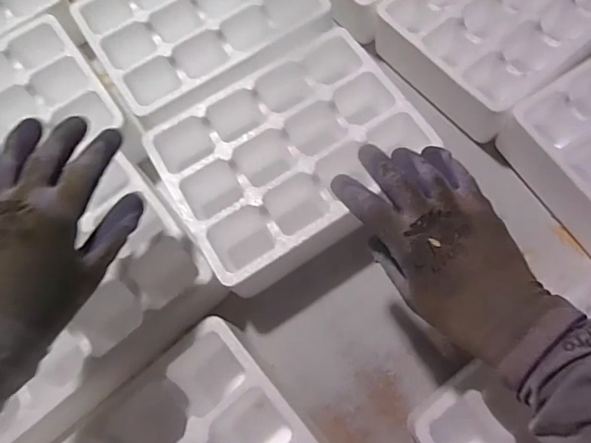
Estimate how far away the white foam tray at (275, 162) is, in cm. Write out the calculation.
Opposite edges: (183, 225), (396, 87)
Real span ≈ 26.1 cm
Span in the image = sqrt((396 - 183)^2 + (225 - 87)^2) = 254 px
Focal length ≈ 480 px
Depth = focal length * real span / span in the image = 480 * 26.1 / 254 = 49.3 cm
